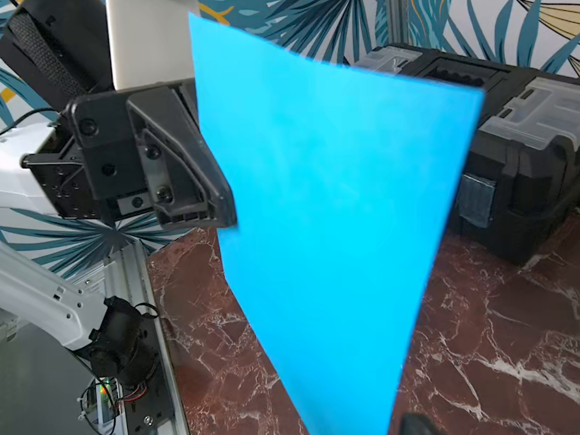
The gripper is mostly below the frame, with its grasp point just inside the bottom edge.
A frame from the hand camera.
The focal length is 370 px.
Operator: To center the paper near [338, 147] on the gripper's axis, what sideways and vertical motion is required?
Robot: Right: 0.011 metres / up: 0.068 metres
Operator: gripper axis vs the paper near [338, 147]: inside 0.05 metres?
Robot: Nope
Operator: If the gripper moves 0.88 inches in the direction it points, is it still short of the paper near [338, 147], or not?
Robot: Nope
